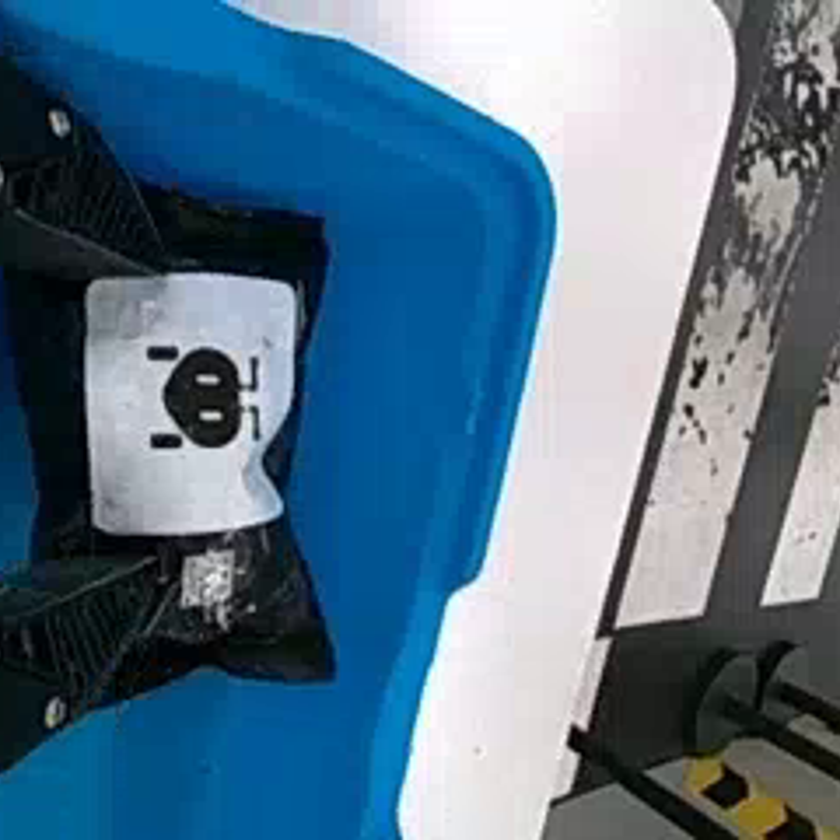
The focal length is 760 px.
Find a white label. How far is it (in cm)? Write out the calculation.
Location: (190, 341)
Edge pixels: (190, 274), (190, 533)
Apparent size = 533 − 274 = 259 px
True size ≈ 6.3 cm
Distance = focal length × true size / apparent size = 760 × 6.3 / 259 = 18.5 cm
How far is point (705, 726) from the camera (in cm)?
215.3
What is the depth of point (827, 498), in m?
2.379
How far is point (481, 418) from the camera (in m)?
0.204
